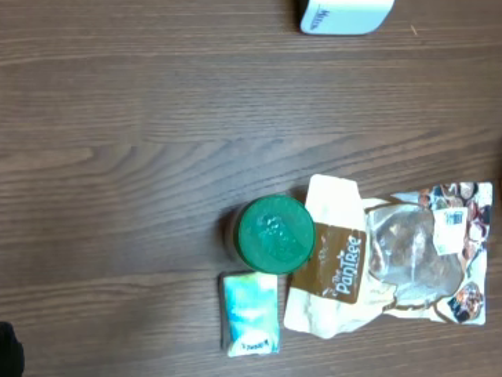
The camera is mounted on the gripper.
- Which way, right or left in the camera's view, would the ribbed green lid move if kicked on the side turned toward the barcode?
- Left
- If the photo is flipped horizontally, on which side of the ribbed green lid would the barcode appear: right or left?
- Left
